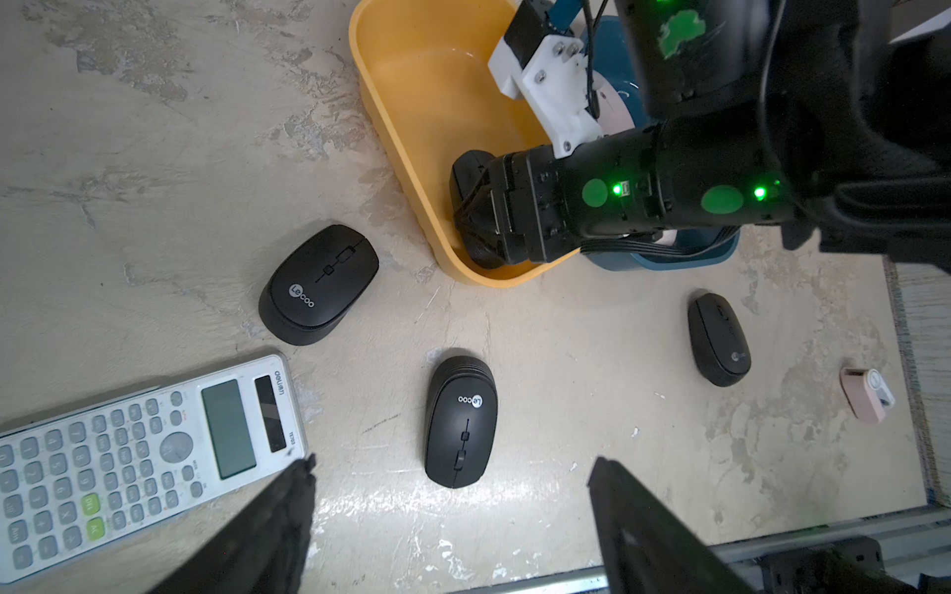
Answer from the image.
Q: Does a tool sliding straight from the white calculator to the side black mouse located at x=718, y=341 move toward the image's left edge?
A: No.
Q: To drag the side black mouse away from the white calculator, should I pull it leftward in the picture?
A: No.
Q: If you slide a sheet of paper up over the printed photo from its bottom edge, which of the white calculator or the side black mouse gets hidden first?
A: The white calculator.
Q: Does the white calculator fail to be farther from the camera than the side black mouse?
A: Yes.
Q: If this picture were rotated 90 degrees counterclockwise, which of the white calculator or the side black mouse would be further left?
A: The side black mouse.
